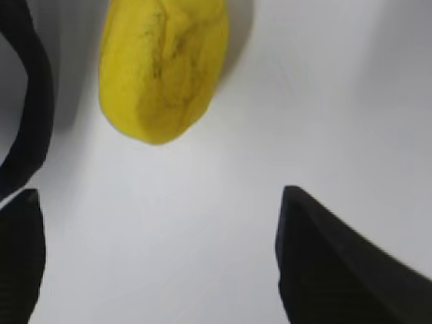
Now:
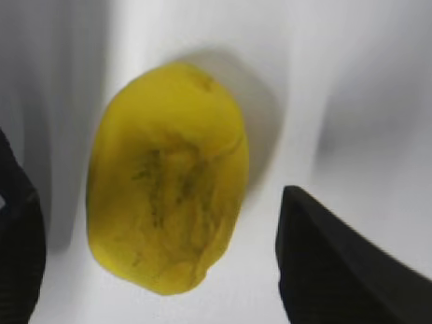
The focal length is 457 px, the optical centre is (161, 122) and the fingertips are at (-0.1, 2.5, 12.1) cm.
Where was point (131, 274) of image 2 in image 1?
[132, 121]
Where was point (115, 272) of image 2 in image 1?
[118, 125]
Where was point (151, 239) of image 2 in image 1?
[151, 87]
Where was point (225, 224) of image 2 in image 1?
[207, 82]
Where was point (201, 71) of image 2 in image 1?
out of view
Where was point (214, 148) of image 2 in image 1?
[203, 16]
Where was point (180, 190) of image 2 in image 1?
[175, 47]
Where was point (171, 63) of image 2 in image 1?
out of view
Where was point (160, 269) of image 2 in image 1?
[156, 112]
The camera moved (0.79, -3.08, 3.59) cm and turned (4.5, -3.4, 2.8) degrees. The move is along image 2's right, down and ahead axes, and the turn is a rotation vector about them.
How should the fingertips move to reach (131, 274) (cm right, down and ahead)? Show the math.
Match in image 1: (132, 121)
Lens distortion: small
Without the rotation = (132, 121) rotated by (-4.5, 3.4, -2.8) degrees = (160, 158)
Shift in y = 158 - 274 = -116 px
Pixels from centre = 158 - 122 = 36 px
Depth = (focal length * move down - pixels from centre * move ahead) / shift = (457 * (-3.08) - 36 * 3.59) / (-116) = (-1407.56 - 129.24) / (-116) = -1536.8 / (-116) = 13.2 cm
Right of the camera = (x - centre x) * depth / focal length = (131 - 161) * 13.2 / 457 = -0.9 cm
Down from the camera = (y - centre y) * depth / focal length = (274 - 122) * 13.2 / 457 = 4.4 cm
From the fingertips = (right, down, depth) - fingertips = (-0.9, 4.4, 13.2) - (-0.1, 2.5, 12.1) = (-0.8, 1.9, 1.1) cm
Is that point where the fingertips would close? no
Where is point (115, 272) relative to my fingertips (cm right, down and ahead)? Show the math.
Match in image 1: (118, 125)
Lens distortion: small
Without the rotation = (118, 125) rotated by (-4.5, 3.4, -2.8) degrees = (146, 162)
Shift in y = 162 - 272 = -110 px
Pixels from centre = 162 - 122 = 40 px
Depth = (focal length * move down - pixels from centre * move ahead) / shift = (457 * (-3.08) - 40 * 3.59) / (-110) = (-1407.56 - 143.6) / (-110) = -1551.16 / (-110) = 14.1 cm
Right of the camera = (x - centre x) * depth / focal length = (115 - 161) * 14.1 / 457 = -1.4 cm
Down from the camera = (y - centre y) * depth / focal length = (272 - 122) * 14.1 / 457 = 4.6 cm
From the fingertips = (right, down, depth) - fingertips = (-1.4, 4.6, 14.1) - (-0.1, 2.5, 12.1) = (-1.3, 2.1, 2.0) cm
Is that point where the fingertips would close? no
